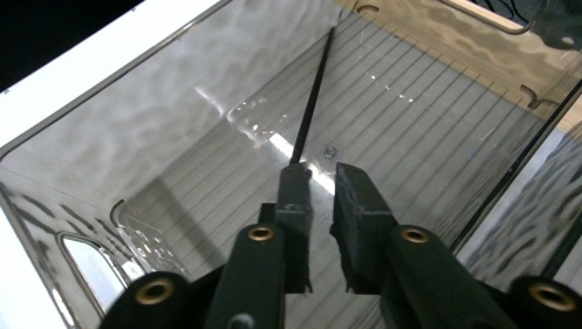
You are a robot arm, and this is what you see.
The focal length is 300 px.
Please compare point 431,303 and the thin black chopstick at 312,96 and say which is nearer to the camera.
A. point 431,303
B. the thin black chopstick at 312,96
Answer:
A.
